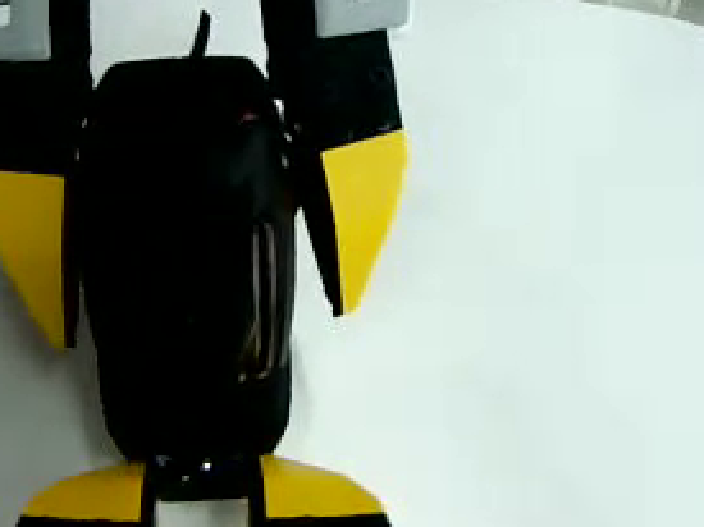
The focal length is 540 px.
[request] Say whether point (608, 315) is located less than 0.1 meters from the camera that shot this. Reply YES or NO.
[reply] NO
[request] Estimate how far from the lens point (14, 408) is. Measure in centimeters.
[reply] 13.3 centimeters
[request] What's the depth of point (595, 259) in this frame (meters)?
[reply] 0.223 meters
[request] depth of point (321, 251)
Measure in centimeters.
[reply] 13.3 centimeters
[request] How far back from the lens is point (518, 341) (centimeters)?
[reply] 18.6 centimeters
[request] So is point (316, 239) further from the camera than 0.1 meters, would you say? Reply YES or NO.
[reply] YES
